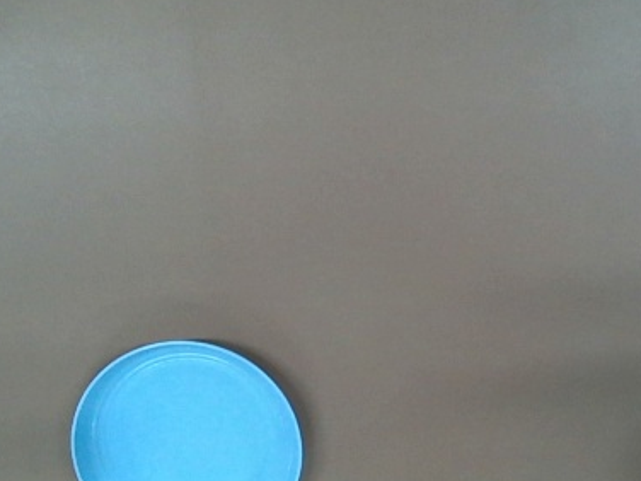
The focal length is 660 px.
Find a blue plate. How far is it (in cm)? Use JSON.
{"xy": [186, 444], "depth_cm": 58.5}
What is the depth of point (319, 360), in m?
0.57
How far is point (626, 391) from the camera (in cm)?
58.6
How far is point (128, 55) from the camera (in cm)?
52.0
